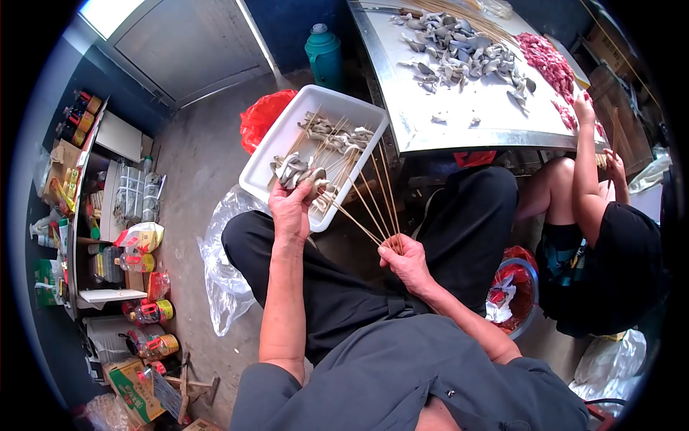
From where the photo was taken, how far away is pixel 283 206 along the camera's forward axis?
0.356 meters

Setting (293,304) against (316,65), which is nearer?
(293,304)

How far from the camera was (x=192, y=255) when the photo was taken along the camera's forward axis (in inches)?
34.02

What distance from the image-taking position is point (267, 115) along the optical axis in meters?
0.708

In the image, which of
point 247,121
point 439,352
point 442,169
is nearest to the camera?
point 439,352

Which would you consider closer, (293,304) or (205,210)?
(293,304)

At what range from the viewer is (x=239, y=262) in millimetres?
378

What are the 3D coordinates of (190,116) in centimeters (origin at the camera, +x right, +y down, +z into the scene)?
(-96.0, -66.2, 102.5)

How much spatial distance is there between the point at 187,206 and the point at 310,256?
34.17 inches

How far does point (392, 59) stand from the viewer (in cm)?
37.1

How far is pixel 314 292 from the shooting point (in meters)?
0.405

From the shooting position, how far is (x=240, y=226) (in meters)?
0.378

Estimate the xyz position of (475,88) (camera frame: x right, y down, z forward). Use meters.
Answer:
(0.281, -0.283, 0.344)

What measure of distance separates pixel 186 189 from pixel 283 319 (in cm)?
98.4

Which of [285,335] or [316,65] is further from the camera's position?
[316,65]

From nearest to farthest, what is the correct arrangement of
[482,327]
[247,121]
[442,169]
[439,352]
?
[439,352]
[482,327]
[247,121]
[442,169]

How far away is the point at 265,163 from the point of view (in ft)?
1.885

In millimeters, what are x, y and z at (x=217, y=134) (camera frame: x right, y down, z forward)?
(-663, -456, 963)

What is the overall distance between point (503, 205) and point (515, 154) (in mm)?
774

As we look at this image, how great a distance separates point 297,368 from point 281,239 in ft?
0.738

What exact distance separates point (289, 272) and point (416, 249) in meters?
0.227

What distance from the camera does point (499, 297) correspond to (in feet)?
1.915

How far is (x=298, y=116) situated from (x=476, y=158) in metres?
0.587
